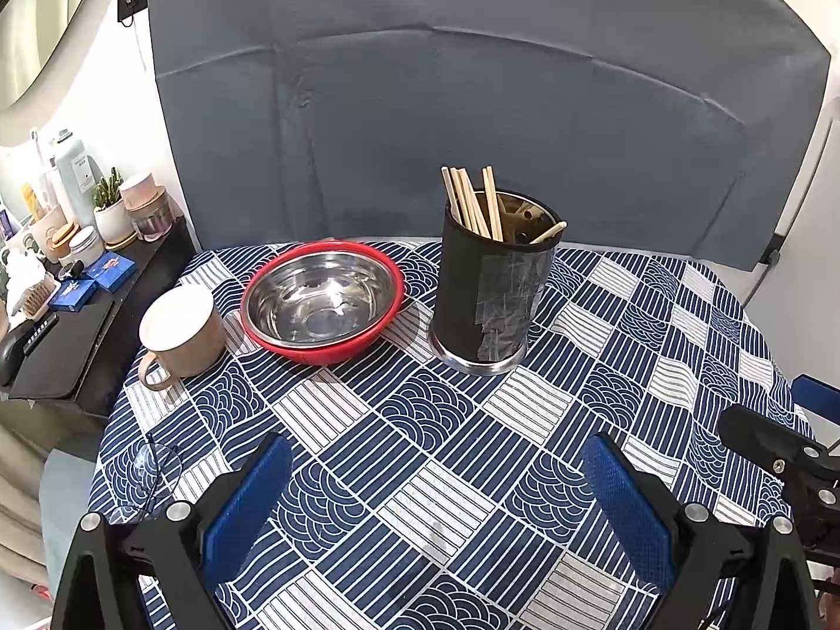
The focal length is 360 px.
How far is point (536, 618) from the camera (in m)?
0.217
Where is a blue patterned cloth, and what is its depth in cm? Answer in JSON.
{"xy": [437, 421], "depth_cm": 34.1}
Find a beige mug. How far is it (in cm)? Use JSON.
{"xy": [181, 333], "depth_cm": 30.3}
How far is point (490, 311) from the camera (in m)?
0.318
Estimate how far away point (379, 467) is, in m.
0.304
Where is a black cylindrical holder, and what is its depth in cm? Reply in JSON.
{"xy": [493, 298], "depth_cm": 30.8}
